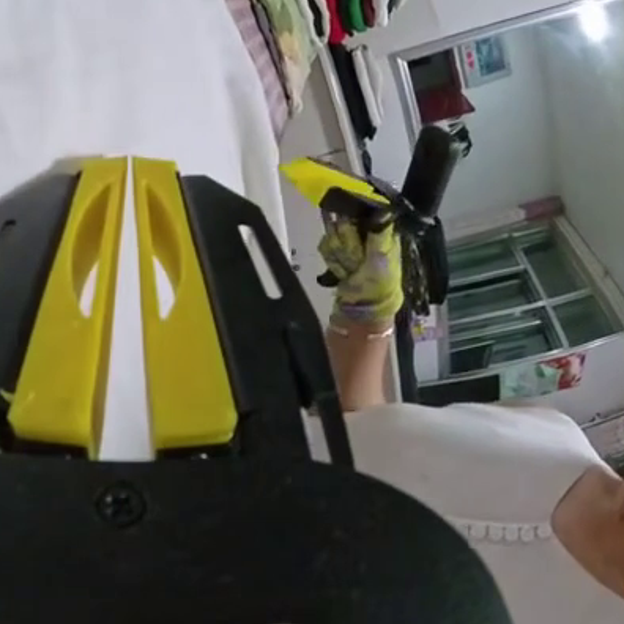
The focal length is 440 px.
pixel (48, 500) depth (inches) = 2
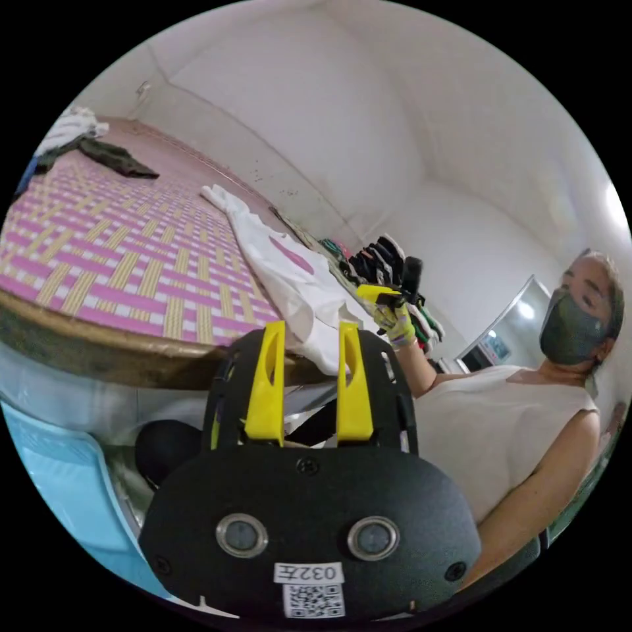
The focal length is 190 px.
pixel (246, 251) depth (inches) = 12
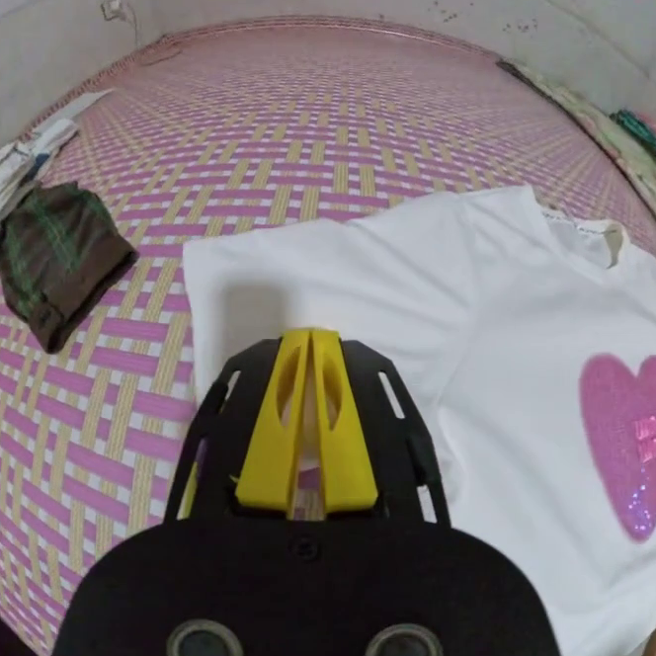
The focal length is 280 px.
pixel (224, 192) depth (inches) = 9
